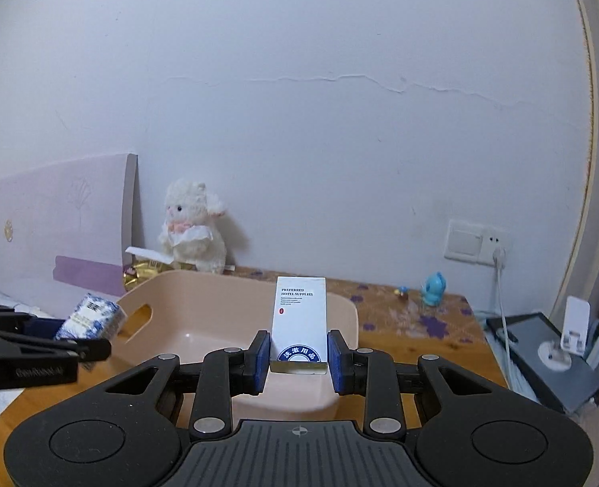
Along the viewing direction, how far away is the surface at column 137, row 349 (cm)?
About 36.1 centimetres.
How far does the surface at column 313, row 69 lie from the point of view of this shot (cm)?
About 56.2 centimetres.
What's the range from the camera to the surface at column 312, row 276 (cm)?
About 71.4 centimetres.
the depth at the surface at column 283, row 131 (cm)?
About 61.8 centimetres.
